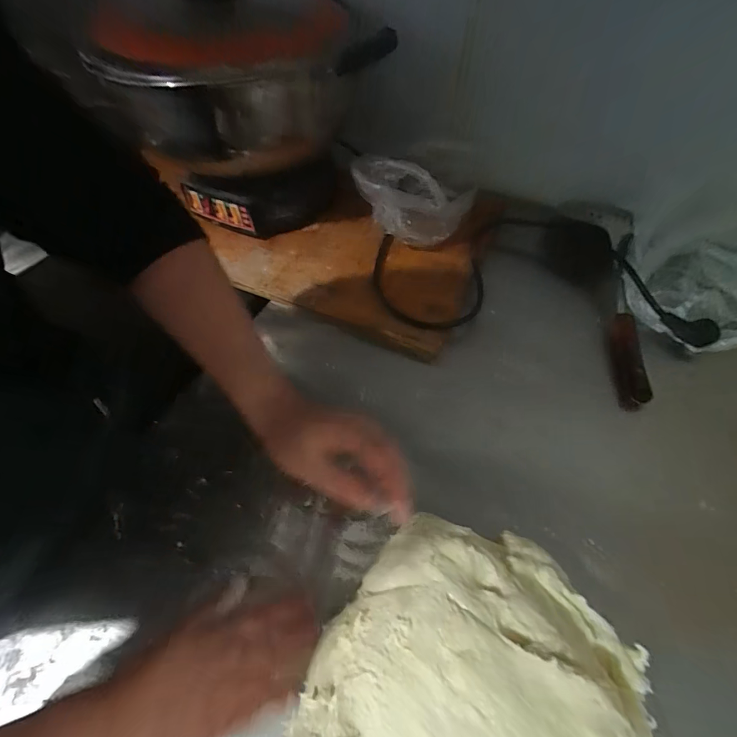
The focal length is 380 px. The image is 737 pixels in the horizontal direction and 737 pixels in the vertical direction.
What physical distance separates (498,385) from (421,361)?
9.8cm

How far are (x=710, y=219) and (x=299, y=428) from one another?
1.809ft

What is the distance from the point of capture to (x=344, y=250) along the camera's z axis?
22.80 inches

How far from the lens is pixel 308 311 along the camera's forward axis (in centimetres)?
52.3

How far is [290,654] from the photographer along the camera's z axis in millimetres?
294

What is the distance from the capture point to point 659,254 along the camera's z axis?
49.4cm

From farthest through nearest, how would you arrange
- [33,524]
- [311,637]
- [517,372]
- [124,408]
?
1. [517,372]
2. [124,408]
3. [33,524]
4. [311,637]

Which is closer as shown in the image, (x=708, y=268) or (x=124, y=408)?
(x=124, y=408)

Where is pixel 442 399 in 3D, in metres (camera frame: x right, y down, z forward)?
(0.089, 0.038, 0.452)

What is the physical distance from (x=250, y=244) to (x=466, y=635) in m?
0.576

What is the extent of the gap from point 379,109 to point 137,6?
42.6 centimetres

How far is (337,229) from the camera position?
0.614 meters

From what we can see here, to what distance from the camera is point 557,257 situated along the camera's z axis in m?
0.558

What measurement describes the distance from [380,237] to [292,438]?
0.406 metres

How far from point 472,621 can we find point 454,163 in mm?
607

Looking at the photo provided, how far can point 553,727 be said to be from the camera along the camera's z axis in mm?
205

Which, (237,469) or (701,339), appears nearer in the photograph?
(237,469)

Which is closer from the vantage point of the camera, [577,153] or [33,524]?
[33,524]

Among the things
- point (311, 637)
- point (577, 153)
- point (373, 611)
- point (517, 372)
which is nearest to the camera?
point (373, 611)

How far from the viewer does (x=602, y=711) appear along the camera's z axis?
0.211 m

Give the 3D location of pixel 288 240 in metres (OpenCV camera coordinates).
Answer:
(-0.129, -0.204, 0.602)

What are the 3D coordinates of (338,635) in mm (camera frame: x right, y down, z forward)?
(-21, 181, 255)

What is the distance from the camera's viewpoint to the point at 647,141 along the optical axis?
536 millimetres
